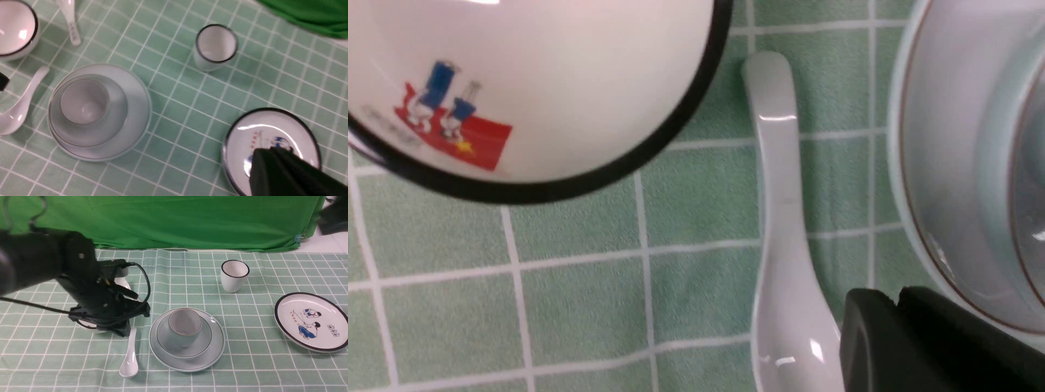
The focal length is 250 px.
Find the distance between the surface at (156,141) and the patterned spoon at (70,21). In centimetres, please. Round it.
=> 29 cm
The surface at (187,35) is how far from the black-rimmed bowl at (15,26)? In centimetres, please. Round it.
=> 33 cm
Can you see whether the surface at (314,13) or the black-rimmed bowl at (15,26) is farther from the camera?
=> the surface at (314,13)
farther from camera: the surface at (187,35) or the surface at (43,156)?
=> the surface at (187,35)
